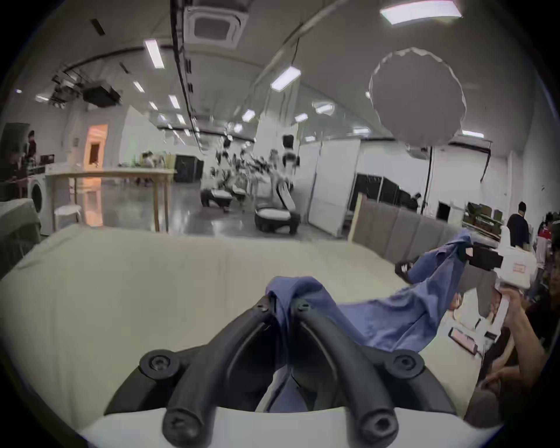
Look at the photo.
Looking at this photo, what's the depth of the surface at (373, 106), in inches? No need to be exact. 41
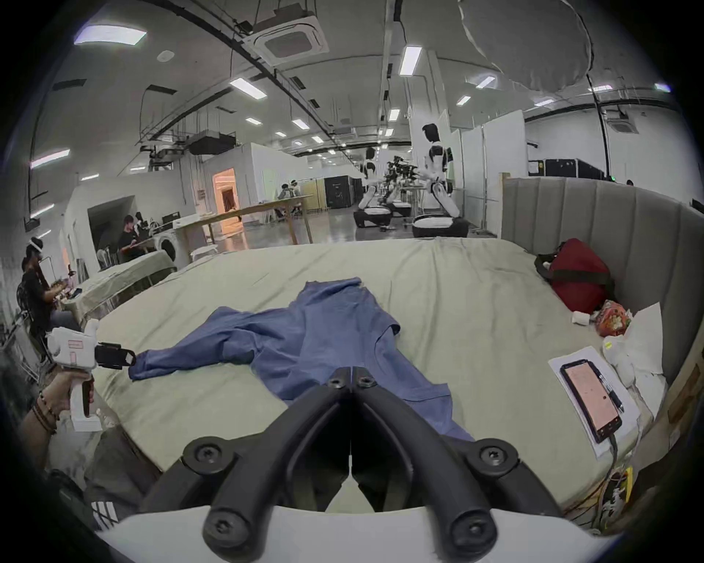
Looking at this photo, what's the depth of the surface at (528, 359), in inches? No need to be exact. 10
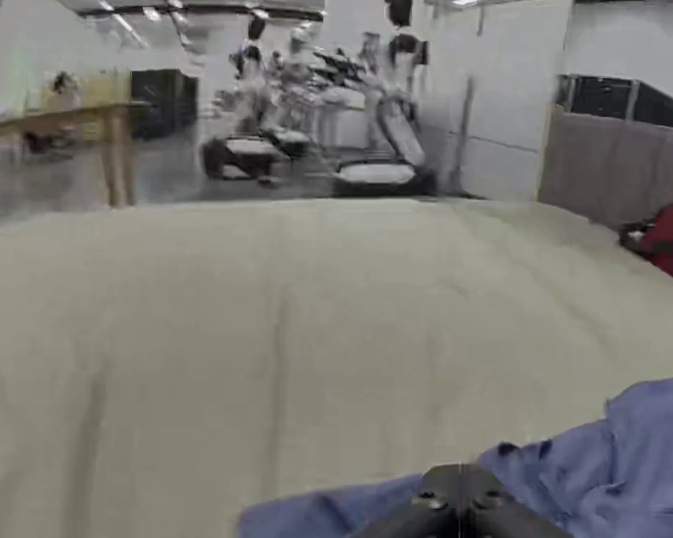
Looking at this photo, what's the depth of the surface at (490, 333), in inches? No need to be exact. 19
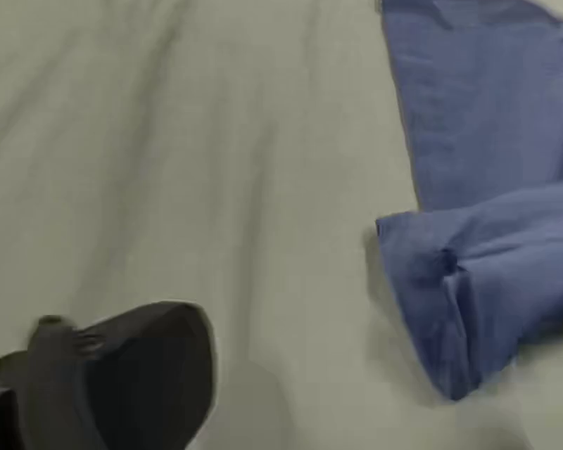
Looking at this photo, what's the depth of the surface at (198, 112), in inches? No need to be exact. 8
